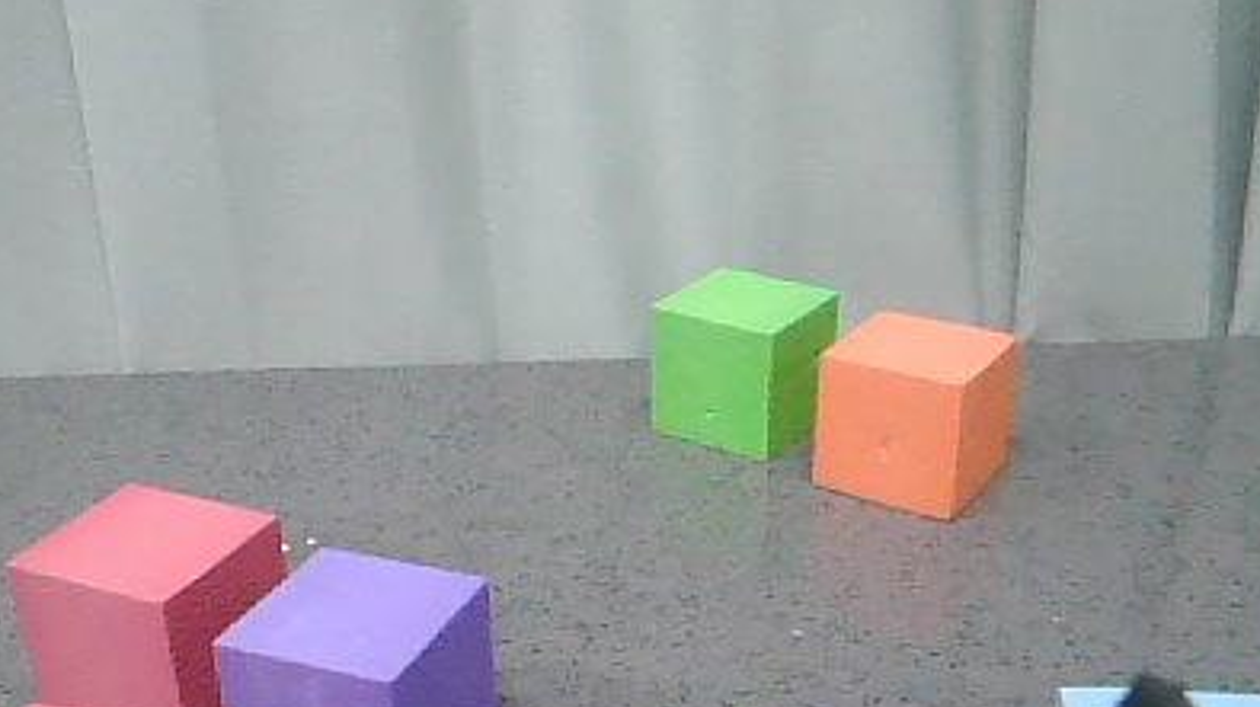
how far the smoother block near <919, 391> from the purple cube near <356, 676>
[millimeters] Straight line: 274 millimeters.
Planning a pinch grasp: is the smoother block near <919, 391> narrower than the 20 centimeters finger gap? yes
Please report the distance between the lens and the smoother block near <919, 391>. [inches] 24.1 inches.
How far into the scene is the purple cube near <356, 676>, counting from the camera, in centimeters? Looks like 43.8 centimeters.
